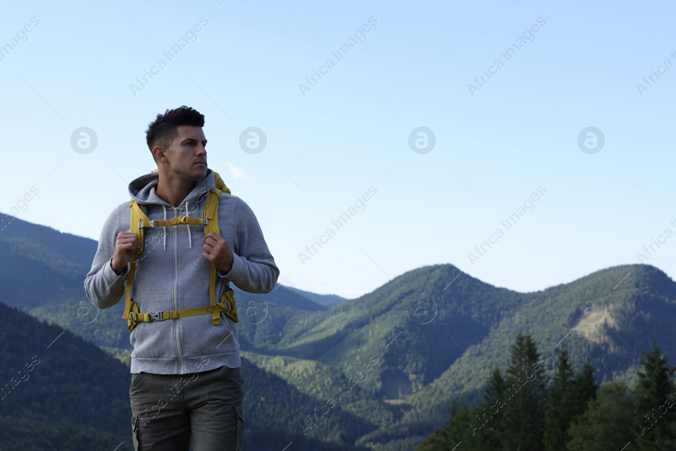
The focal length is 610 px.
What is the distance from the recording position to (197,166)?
391 cm

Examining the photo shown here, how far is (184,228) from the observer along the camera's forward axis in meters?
3.89

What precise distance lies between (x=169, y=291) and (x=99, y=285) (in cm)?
51

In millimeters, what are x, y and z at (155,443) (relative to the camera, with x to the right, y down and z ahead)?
(-1107, 1319, 3719)

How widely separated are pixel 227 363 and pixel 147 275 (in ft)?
2.48

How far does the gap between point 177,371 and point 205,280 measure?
57cm

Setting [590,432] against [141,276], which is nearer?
[141,276]

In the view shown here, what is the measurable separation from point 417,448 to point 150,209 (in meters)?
72.8

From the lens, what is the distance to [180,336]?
368 centimetres

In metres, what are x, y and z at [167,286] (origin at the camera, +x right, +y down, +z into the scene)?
(-1.04, 0.37, 3.77)

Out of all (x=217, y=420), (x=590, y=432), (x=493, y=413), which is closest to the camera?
(x=217, y=420)

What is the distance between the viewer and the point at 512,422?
159 feet

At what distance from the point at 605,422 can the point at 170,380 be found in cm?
4232

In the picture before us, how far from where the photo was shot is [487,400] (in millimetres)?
51125

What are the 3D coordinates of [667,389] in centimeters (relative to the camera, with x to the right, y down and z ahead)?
(1959, 973, 3650)

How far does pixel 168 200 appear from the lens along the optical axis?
407 cm

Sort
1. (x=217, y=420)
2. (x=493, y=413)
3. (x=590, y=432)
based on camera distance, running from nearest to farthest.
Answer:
(x=217, y=420) → (x=590, y=432) → (x=493, y=413)

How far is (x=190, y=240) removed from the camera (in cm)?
385

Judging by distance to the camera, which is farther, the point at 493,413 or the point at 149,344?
the point at 493,413

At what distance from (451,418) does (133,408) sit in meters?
59.6

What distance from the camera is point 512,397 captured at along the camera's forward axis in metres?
48.8

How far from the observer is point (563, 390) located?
4762cm

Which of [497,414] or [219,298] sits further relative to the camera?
[497,414]
